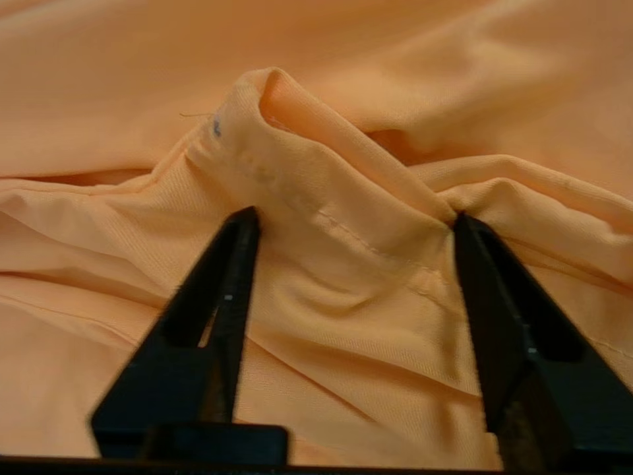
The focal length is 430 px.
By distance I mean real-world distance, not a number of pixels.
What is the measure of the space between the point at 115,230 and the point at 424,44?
0.097m

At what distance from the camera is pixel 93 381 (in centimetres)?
16.7

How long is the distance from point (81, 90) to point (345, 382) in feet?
0.374

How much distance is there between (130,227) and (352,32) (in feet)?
0.263

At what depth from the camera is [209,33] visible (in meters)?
0.115

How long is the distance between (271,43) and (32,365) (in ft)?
0.518

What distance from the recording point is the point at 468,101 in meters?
0.103

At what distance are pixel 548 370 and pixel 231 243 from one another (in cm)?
7.1

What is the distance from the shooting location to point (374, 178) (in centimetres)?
10.5

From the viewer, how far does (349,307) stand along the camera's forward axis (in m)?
0.113

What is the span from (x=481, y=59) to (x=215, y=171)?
70mm

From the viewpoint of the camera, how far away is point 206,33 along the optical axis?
0.115 meters

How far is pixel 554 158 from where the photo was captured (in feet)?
0.353

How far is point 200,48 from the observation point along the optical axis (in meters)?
0.117

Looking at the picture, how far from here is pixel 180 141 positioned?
116 mm

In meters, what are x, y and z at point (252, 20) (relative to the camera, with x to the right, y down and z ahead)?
(-0.017, -0.058, 0.113)

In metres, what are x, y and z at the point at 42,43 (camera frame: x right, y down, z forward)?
(-0.077, -0.055, 0.120)

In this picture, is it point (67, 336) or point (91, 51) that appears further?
point (67, 336)

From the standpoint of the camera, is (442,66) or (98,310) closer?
(442,66)

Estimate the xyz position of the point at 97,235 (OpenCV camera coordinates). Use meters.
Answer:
(-0.062, 0.000, 0.121)

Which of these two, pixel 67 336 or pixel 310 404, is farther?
pixel 67 336
